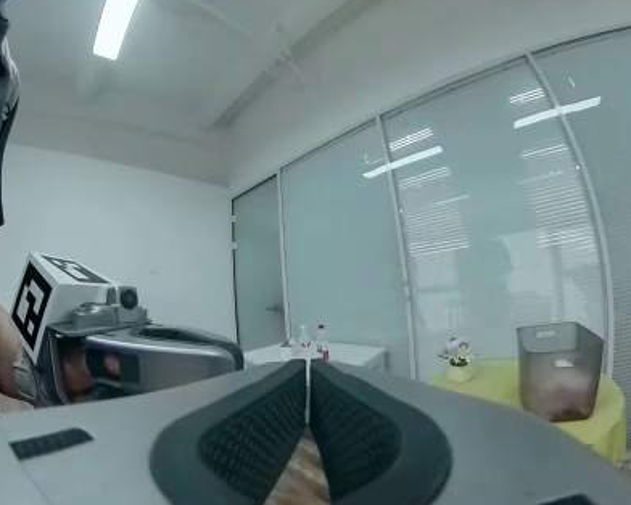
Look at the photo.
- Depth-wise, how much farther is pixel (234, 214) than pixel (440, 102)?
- 5 feet
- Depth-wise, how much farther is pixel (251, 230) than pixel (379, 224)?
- 3 feet
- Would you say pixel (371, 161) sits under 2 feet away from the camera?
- no
